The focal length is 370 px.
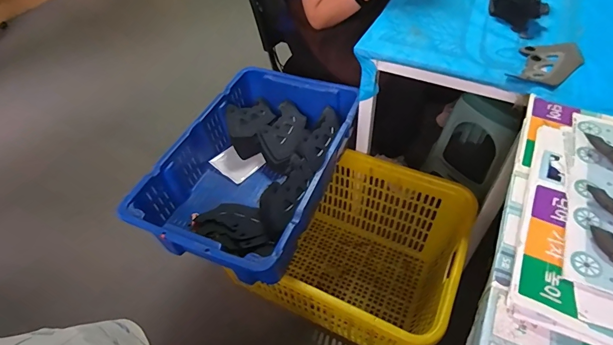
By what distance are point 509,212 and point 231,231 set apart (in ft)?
2.250

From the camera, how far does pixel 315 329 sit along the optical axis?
1.254 meters

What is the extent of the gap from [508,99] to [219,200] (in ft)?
2.741

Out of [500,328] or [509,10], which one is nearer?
[500,328]

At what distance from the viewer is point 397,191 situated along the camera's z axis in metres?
1.270

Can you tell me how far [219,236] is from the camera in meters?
1.014

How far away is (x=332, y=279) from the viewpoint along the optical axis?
136.9 cm

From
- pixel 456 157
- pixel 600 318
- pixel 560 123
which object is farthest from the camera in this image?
pixel 456 157

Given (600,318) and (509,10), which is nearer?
(600,318)

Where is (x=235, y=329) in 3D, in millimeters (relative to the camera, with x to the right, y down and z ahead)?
(-273, 604, 1421)

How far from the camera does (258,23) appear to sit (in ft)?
4.646

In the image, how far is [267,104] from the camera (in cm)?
131.9

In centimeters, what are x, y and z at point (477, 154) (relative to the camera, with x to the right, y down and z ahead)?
(81.7, -8.7, 176.0)

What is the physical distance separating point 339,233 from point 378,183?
0.324 metres

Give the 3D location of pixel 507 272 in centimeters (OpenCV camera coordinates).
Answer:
(29.1, 14.4, 53.4)

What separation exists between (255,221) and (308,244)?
47.9 centimetres

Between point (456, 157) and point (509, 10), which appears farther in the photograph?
point (456, 157)

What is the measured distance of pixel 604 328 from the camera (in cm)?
47.2

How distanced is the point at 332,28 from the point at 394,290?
3.123 feet

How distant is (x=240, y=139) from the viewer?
1190 millimetres

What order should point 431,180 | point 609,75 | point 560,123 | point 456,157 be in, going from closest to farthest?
point 560,123, point 609,75, point 431,180, point 456,157

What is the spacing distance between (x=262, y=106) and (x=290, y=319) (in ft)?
2.477

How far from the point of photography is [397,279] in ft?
4.453
